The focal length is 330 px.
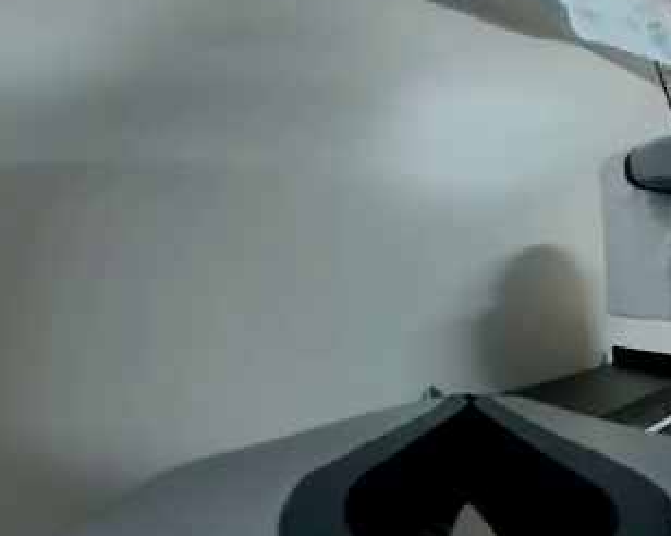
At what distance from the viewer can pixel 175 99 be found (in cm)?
22.0

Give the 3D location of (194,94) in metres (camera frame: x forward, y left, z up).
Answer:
(0.221, 0.104, 0.114)

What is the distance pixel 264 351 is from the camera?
8.02 inches

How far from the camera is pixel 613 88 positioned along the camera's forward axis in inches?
10.13

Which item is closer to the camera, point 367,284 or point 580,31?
point 367,284

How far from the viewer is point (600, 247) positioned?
0.228 meters

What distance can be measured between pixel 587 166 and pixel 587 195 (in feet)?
0.105

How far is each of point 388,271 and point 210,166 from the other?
13.2 cm

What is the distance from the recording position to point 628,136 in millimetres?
249

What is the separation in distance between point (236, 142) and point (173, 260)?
0.082 meters

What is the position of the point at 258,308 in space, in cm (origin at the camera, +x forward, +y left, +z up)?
(20.7, 4.6, -2.4)

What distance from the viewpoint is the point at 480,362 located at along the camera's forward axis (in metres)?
0.210

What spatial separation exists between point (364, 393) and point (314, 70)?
0.740 ft

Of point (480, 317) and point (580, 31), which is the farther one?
point (580, 31)

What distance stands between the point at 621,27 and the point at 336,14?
0.379 meters

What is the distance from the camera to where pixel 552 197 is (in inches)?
9.06

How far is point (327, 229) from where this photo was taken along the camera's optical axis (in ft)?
0.706

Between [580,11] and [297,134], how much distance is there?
394 mm

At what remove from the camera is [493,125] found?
0.234 meters

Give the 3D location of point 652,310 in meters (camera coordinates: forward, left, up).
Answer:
(0.119, -0.162, -0.028)
